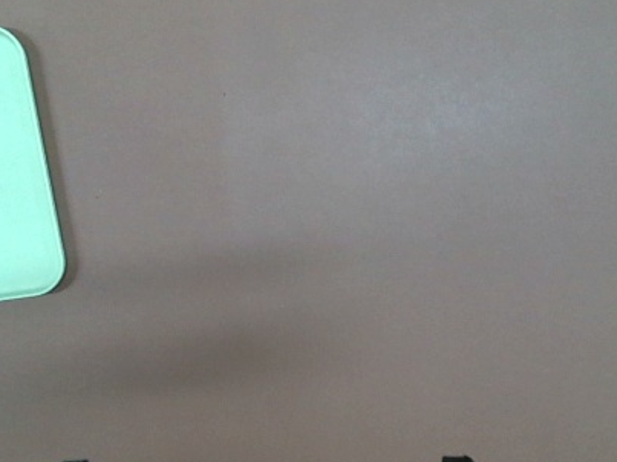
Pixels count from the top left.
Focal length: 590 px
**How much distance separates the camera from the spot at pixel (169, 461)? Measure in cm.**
61.6 centimeters

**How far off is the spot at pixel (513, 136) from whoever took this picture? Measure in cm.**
57.5 centimeters

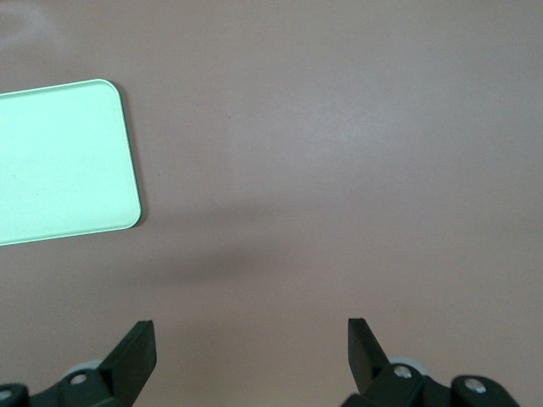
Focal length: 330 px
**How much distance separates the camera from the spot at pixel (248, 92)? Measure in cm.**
56.9 centimeters

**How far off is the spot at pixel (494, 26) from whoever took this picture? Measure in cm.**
54.1 centimeters

